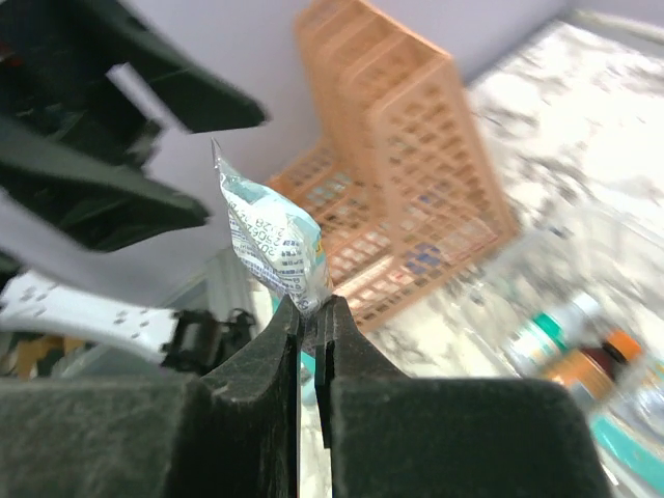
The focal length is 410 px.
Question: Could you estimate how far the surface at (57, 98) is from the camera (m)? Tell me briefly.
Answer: Seen from the camera, the surface at (57, 98) lies at a depth of 0.204 m.

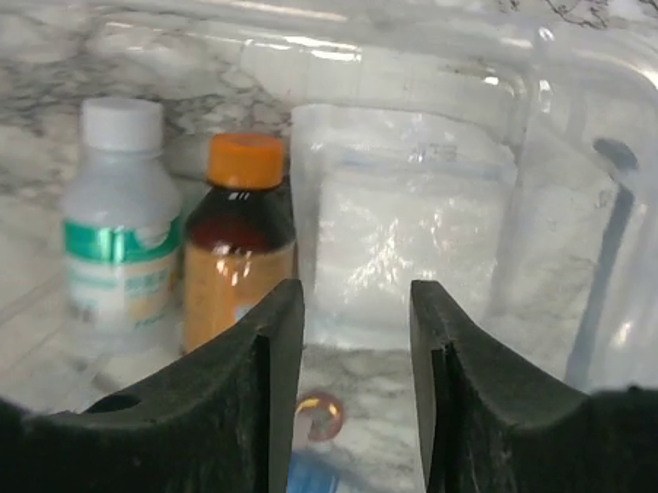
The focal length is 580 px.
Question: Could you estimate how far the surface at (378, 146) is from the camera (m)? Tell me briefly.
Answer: Seen from the camera, the surface at (378, 146) lies at a depth of 0.245 m.

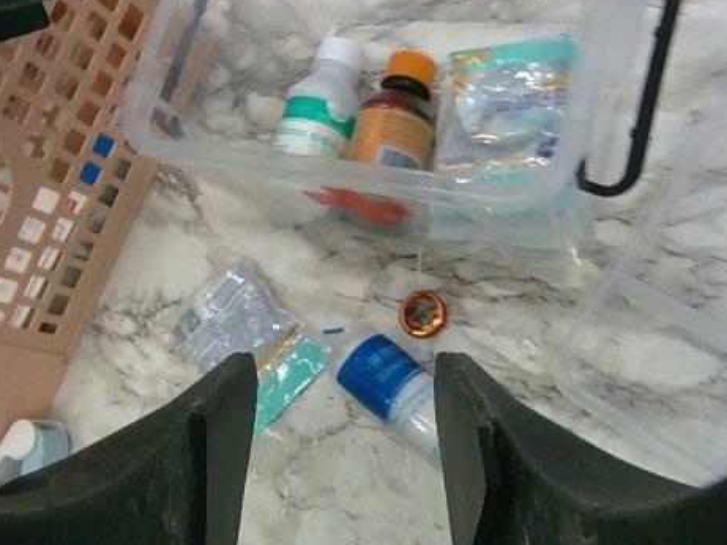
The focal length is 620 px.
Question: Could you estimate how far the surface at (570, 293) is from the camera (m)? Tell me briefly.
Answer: Seen from the camera, the surface at (570, 293) lies at a depth of 0.314 m.

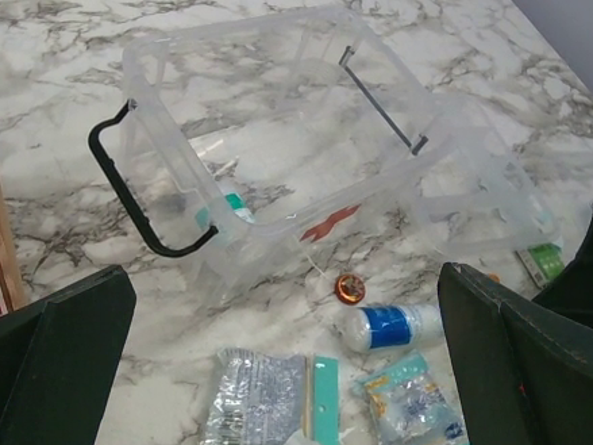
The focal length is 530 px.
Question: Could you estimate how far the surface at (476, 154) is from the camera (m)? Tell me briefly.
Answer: Seen from the camera, the surface at (476, 154) lies at a depth of 0.597 m.

